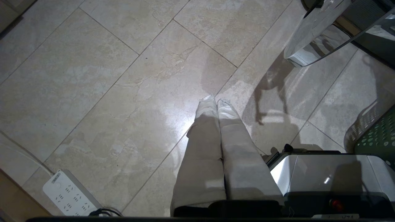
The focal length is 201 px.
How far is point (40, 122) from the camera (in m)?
0.788
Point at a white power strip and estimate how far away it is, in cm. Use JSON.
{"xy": [66, 194], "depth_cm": 73.2}
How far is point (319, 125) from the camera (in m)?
0.763
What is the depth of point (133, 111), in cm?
78.7
